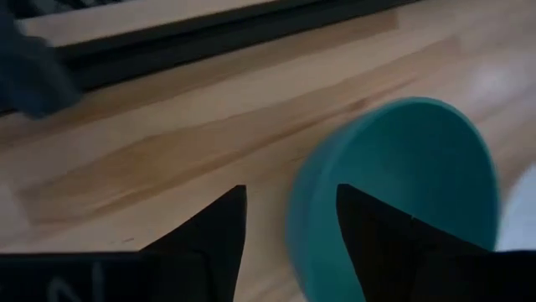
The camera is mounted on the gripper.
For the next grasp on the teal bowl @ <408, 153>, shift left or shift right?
right
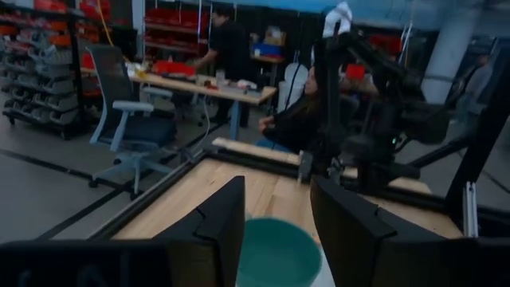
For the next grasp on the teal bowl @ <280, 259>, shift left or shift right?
right
